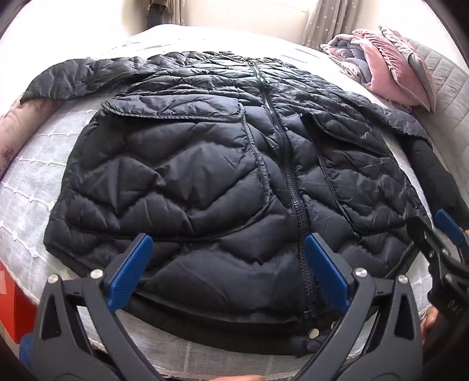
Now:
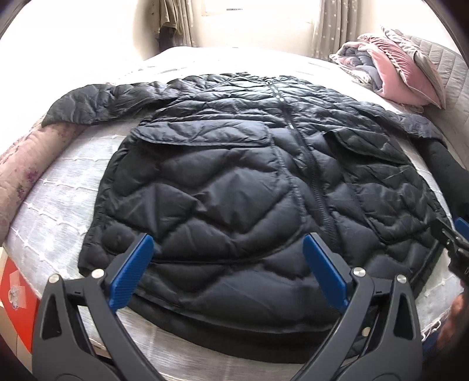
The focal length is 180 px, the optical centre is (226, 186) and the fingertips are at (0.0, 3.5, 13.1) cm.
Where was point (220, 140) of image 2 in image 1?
[189, 114]
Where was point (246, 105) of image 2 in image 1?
[223, 82]
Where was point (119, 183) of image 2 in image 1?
[86, 156]
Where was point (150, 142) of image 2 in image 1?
[119, 115]
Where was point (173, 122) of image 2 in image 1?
[146, 95]
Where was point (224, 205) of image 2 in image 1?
[184, 180]
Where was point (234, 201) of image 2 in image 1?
[194, 175]
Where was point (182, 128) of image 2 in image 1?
[152, 101]
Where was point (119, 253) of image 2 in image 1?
[81, 230]
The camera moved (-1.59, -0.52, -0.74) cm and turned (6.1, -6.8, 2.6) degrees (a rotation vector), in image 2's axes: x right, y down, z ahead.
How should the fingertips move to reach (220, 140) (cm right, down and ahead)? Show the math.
Same point in image 1: (189, 114)
Lens distortion: too large to triangulate
Estimated depth: about 21.7 cm
Right of the camera = (x - centre x) * depth / focal length = (220 - 226) * 21.7 / 180 = -0.7 cm
Down from the camera = (y - centre y) * depth / focal length = (140 - 186) * 21.7 / 180 = -5.5 cm
Offset = (right, down, depth) - fingertips = (-0.7, -5.5, 21.7) - (0.0, 3.5, 13.1) = (-0.7, -9.0, 8.6) cm
Between the fingers? no
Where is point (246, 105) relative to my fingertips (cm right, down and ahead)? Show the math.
Same point in image 1: (223, 82)
Lens distortion: too large to triangulate
Estimated depth: about 31.1 cm
Right of the camera: about 3.7 cm
Down from the camera: about -15.1 cm
Offset = (right, down, depth) - fingertips = (3.7, -15.1, 31.1) - (0.0, 3.5, 13.1) = (3.7, -18.6, 18.0) cm
Between the fingers? no
